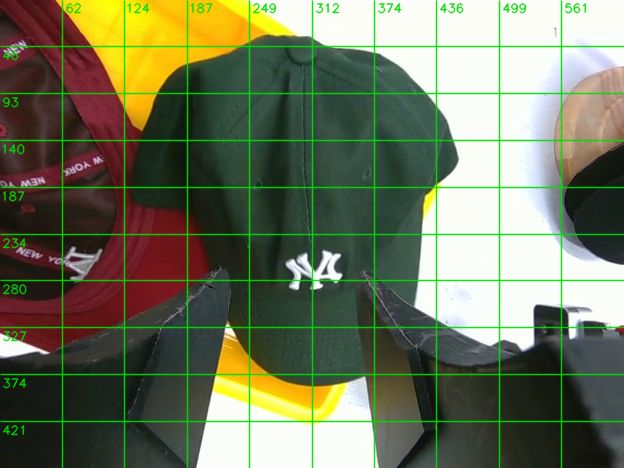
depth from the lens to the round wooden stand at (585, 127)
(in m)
0.400 meters.
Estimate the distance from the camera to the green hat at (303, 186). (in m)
0.213 meters.
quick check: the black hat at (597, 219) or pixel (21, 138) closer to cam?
Pixel (21, 138).
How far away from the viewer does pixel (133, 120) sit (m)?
0.296 meters.
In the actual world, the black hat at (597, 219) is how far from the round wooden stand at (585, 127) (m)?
0.098 meters.
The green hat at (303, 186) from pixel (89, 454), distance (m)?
0.167 meters.
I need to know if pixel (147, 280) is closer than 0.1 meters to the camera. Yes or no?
No.
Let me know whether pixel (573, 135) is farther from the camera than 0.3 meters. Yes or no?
Yes.
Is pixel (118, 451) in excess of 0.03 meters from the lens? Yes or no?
Yes.
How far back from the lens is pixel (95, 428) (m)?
0.061 meters.
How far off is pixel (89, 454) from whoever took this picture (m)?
0.062 meters.
